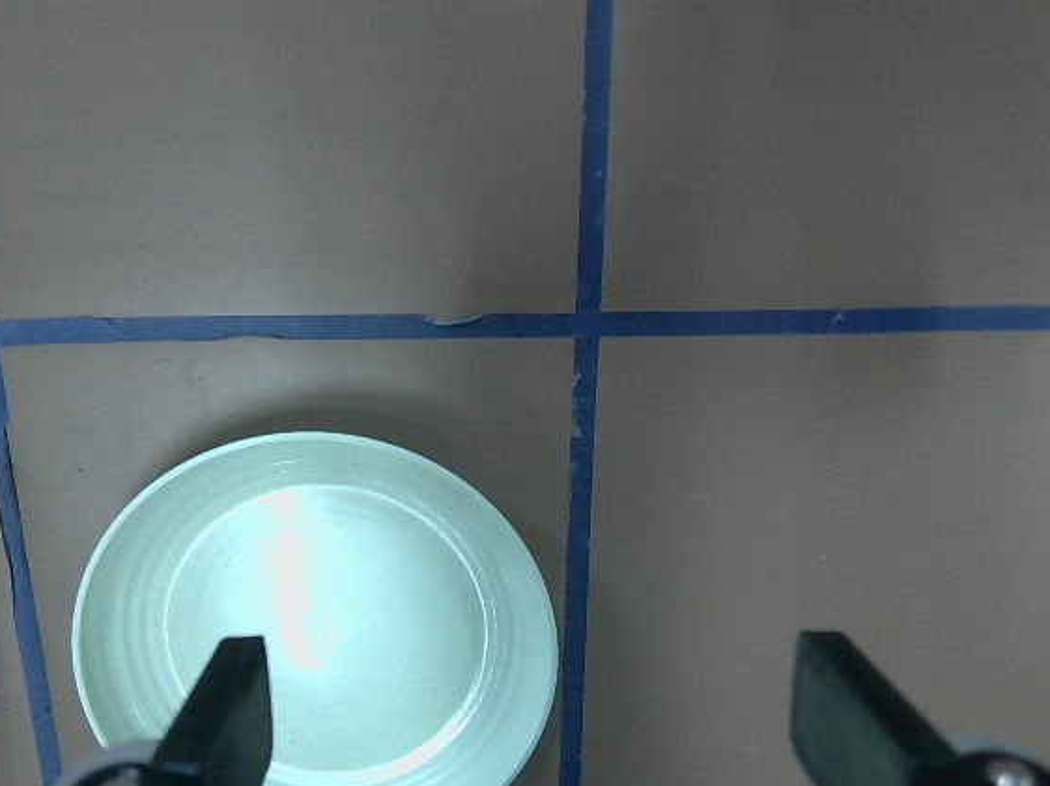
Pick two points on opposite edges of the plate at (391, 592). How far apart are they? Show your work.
Real size ≈ 19.6 cm
Edge pixels: (127, 506), (516, 772)
Size in pixels = √((516 - 127)² + (772 - 506)²) = 471 px
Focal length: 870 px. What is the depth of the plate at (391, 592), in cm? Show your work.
Depth = focal length × real size / size in pixels = 870 × 19.6 / 471 = 36.2 cm
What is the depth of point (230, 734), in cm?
12.1
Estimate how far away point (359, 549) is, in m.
0.365
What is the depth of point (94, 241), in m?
0.334
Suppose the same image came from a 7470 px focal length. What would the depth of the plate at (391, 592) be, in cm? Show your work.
Depth = focal length × real size / size in pixels = 7470 × 19.6 / 471 = 310.9 cm
